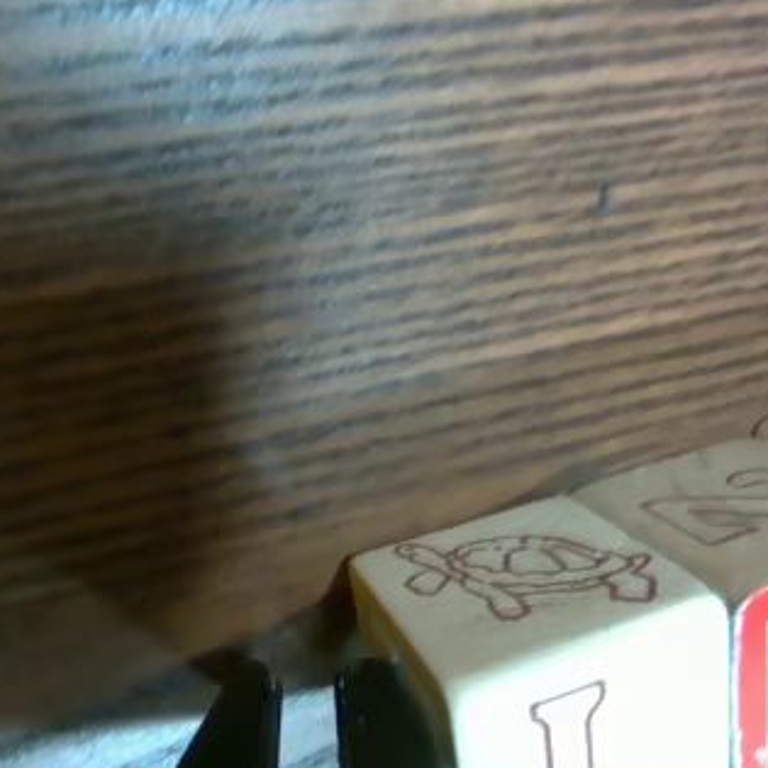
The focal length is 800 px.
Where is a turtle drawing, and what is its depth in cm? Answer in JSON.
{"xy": [505, 569], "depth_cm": 8.9}
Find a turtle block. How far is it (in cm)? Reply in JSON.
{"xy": [544, 625], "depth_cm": 7.9}
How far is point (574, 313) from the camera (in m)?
0.097
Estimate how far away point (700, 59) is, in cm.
9.3
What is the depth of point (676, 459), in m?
0.106
